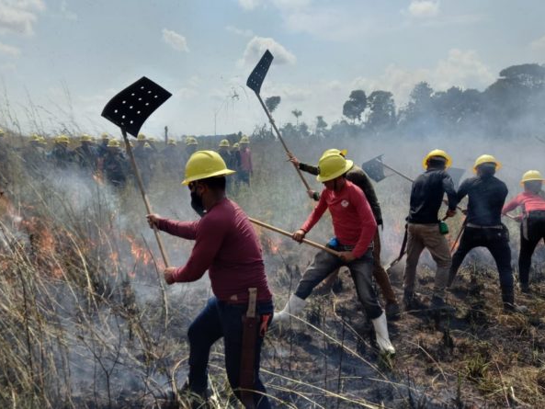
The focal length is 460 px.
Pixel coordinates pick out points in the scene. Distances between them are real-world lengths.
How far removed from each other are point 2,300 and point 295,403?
225 centimetres

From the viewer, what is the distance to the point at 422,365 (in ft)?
14.2

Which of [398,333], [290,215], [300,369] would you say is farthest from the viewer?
[290,215]

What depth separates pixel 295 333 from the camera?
4.75 metres

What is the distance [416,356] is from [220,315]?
7.91 ft

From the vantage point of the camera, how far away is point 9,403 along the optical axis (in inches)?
108

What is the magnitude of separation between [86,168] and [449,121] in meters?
18.0

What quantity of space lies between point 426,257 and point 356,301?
247 cm

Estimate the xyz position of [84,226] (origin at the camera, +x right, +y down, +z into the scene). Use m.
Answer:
(-1.97, 0.23, 4.73)

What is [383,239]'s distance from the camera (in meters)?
8.37

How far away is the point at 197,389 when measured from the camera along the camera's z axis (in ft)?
10.4

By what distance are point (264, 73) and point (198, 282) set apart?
112 inches

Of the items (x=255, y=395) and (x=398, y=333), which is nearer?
(x=255, y=395)

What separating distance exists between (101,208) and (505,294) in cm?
484

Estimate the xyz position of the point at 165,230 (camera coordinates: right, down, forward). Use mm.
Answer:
(-794, 191, 3399)

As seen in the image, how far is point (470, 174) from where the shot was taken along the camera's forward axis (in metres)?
17.8

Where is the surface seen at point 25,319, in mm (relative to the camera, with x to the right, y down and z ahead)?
(-1410, 656, 2550)

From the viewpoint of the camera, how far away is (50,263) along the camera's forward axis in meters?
3.67

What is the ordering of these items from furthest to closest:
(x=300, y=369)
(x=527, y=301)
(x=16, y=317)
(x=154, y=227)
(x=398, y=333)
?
(x=527, y=301), (x=398, y=333), (x=300, y=369), (x=154, y=227), (x=16, y=317)

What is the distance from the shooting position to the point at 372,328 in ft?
16.0

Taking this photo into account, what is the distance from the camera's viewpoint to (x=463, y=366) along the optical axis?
4.27 metres

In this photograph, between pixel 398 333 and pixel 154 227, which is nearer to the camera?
pixel 154 227
